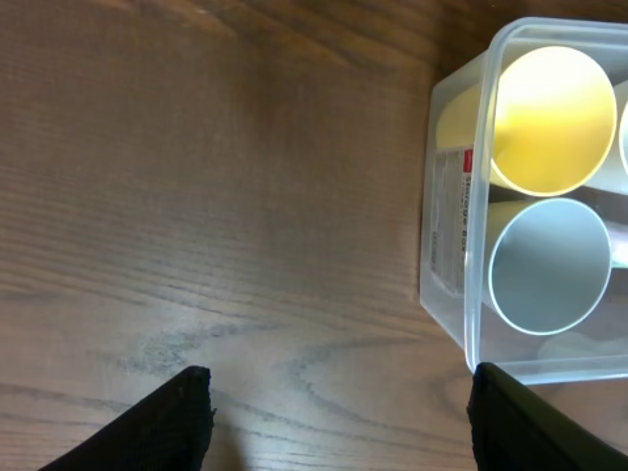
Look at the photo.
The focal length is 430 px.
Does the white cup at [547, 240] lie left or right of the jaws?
right

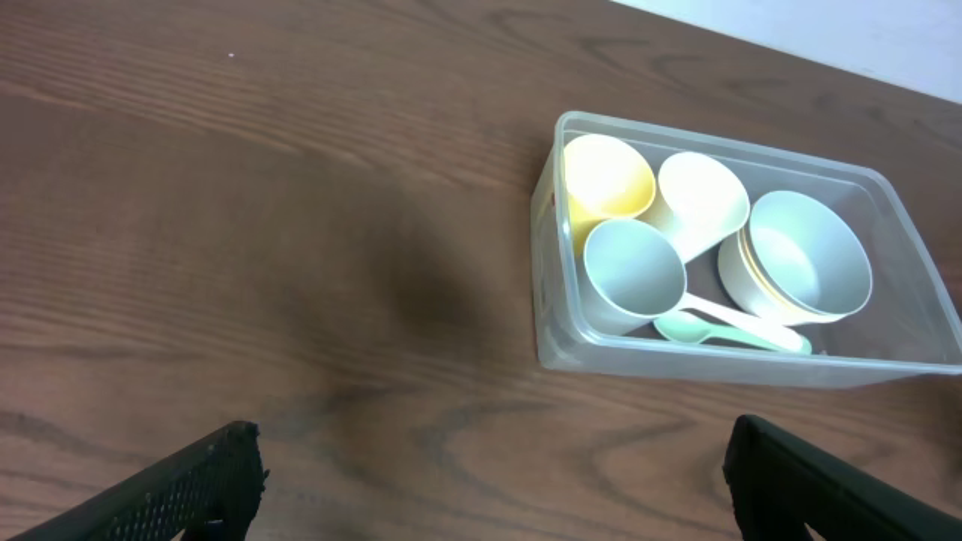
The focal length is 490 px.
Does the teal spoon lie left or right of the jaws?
right

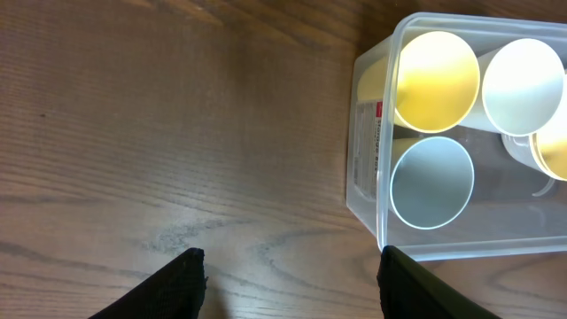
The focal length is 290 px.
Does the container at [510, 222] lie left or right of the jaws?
right

